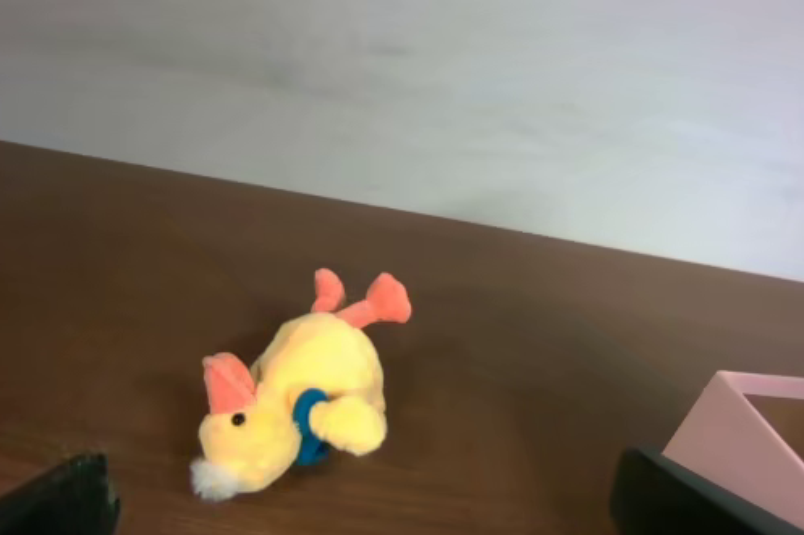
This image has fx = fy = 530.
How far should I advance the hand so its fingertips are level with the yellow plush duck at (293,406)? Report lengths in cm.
15
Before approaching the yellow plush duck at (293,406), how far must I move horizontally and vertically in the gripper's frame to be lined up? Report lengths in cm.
4 to the left, then 10 down
